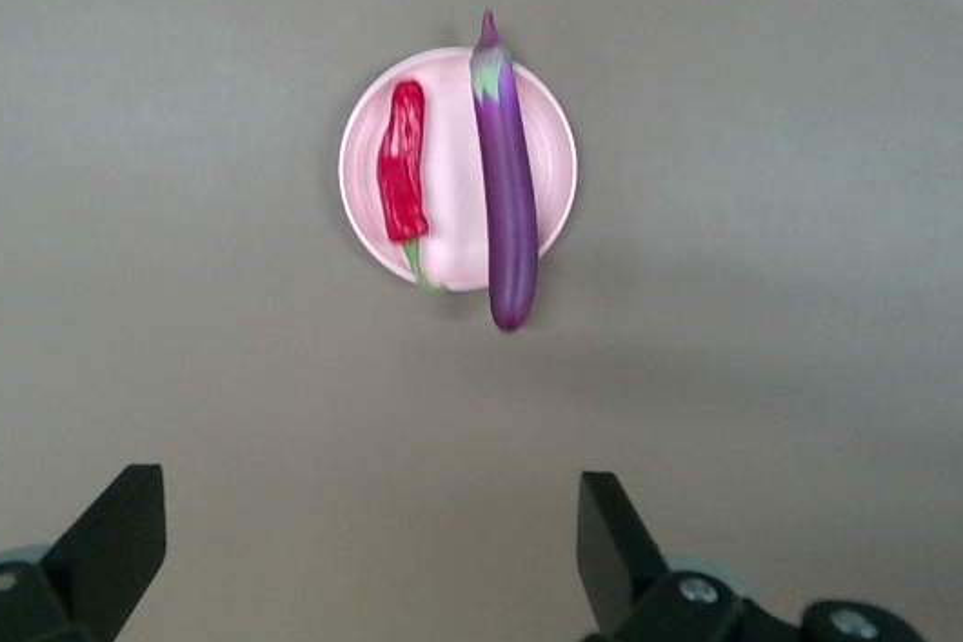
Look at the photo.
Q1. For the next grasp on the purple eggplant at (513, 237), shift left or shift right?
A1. Right.

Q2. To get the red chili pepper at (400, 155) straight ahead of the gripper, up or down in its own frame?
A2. Up.

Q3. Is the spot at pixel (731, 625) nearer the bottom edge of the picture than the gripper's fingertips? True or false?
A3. True.

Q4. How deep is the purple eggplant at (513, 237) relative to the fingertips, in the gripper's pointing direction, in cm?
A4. About 38.8 centimetres.

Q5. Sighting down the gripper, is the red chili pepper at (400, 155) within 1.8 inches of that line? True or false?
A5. False.

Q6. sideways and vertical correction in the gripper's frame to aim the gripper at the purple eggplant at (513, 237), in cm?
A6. 8.5 centimetres right / 3.5 centimetres up.

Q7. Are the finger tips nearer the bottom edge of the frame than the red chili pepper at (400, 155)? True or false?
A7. True.

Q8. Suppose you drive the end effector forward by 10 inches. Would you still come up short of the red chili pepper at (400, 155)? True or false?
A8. True.

